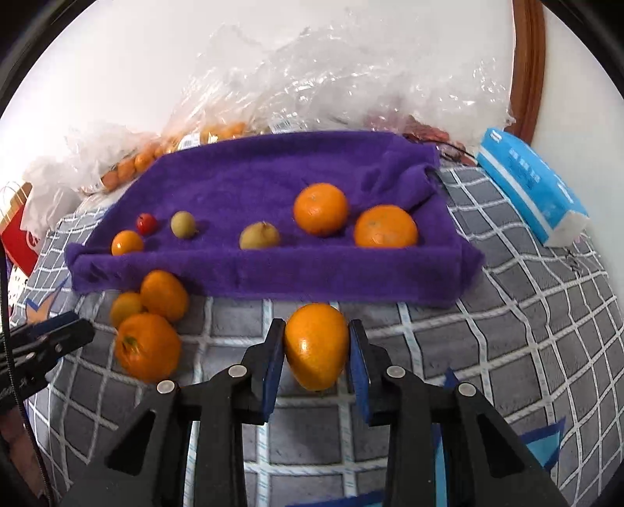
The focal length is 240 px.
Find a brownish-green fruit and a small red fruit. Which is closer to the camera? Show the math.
Brownish-green fruit: at (259, 236), depth: about 15.8 cm
Small red fruit: at (146, 224), depth: about 19.5 cm
Compare the depths: 15.8 < 19.5
Closer to the camera: brownish-green fruit
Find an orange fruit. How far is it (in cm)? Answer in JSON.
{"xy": [316, 346], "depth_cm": 9.6}
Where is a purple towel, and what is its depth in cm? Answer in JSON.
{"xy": [253, 179], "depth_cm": 25.1}
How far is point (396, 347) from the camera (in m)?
0.126
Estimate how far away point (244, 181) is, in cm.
25.0
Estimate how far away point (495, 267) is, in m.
0.157
